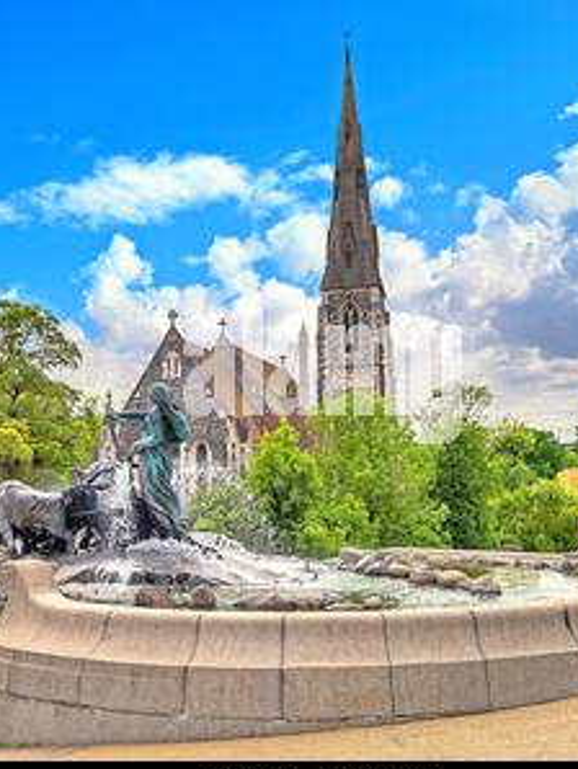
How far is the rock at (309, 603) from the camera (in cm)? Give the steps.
Edge pixels: (292, 602), (327, 602)
True size ≈ 37.6 cm
Size in the image = 327 − 292 = 35 px
Focal length ≈ 950 px
Depth = focal length × true size ÷ size in the image = 950 × 37.6 ÷ 35 = 1020.6 cm
